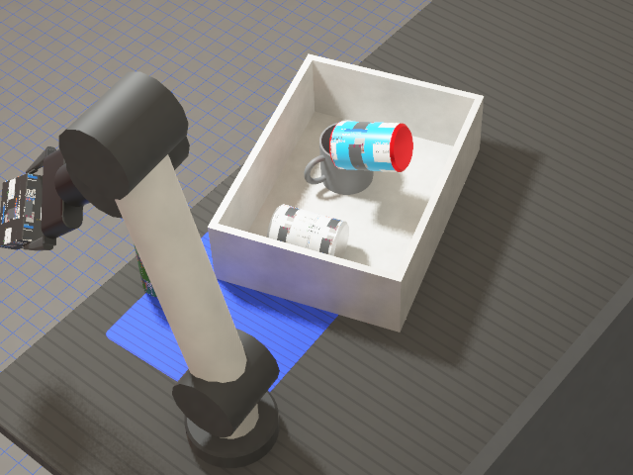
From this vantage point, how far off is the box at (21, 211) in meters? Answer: 1.75
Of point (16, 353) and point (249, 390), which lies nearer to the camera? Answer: point (249, 390)
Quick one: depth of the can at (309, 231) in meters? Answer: 2.00
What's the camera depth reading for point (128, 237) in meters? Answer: 3.26
